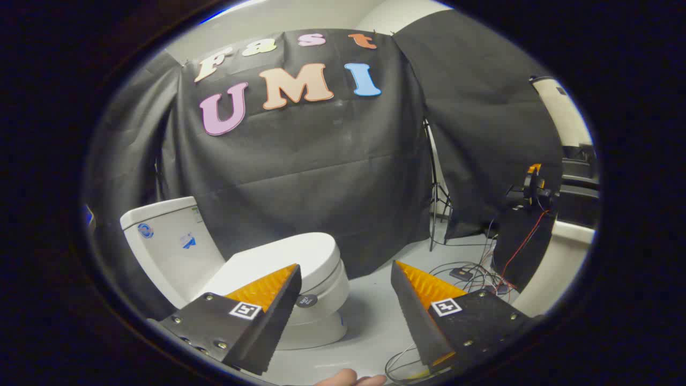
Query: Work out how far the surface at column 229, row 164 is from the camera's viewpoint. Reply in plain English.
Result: In this image, the depth of the surface at column 229, row 164 is roughly 71.5 cm.
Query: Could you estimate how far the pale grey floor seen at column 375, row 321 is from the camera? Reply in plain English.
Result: The distance between the camera and the pale grey floor seen at column 375, row 321 comes out to 53.4 cm.
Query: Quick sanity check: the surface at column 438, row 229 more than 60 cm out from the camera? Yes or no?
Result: yes
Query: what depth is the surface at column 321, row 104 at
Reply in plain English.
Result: The depth at the surface at column 321, row 104 is 76.3 cm.
